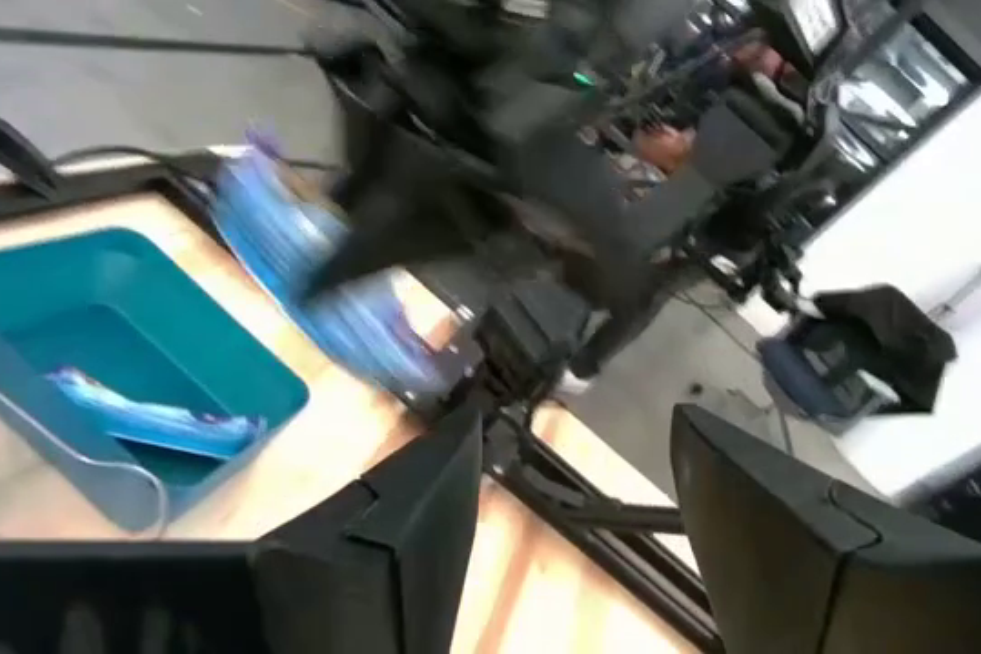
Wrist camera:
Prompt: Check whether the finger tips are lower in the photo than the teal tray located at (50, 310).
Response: yes

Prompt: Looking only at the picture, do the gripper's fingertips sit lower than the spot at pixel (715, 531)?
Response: no

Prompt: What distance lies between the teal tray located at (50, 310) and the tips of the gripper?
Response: 44.5 cm

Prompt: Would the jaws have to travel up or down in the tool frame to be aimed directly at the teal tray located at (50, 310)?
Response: down

